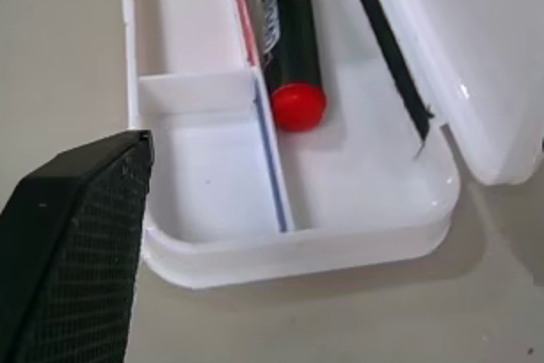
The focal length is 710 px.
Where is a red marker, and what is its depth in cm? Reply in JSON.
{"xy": [292, 68], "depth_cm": 20.8}
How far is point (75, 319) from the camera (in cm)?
6.8
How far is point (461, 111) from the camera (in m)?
0.19
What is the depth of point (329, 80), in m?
0.23
